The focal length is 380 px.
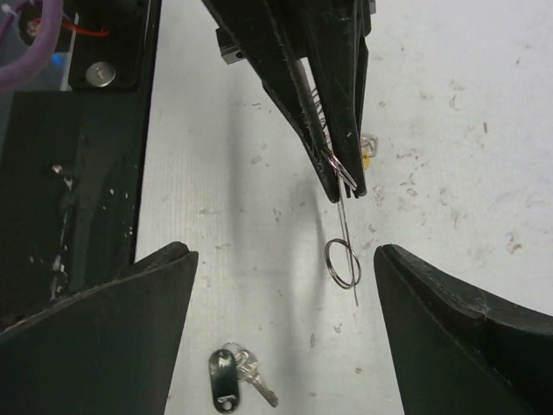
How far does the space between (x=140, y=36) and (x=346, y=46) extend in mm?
346

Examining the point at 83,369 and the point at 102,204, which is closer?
the point at 83,369

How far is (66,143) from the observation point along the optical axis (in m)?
0.38

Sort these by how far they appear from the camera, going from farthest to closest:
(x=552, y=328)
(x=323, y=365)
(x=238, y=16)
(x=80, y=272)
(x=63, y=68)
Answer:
(x=63, y=68) → (x=80, y=272) → (x=323, y=365) → (x=238, y=16) → (x=552, y=328)

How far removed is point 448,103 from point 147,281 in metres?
0.38

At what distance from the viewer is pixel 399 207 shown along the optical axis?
1.174 ft

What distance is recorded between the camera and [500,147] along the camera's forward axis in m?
0.38

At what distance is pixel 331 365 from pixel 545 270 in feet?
0.71

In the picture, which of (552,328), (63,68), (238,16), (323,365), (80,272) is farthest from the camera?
(63,68)

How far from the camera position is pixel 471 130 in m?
0.38

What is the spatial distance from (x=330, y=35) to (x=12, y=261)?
343 mm

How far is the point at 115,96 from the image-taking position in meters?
0.39

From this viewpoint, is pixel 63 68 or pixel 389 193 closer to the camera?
pixel 389 193

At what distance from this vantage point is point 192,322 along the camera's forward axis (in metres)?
0.33

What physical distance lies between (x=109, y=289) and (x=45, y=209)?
1.018ft

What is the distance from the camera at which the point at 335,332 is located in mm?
324

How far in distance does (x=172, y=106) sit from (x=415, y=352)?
0.35m

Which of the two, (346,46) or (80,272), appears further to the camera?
(80,272)

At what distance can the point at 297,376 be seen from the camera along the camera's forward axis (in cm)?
31.4

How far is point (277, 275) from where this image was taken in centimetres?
33.9

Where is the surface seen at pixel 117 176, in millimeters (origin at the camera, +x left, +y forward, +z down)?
(151, 366, -30)

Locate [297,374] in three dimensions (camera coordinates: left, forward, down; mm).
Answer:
(-17, 314, 138)

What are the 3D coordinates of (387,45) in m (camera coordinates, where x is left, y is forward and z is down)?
(-0.123, 0.415, -0.179)
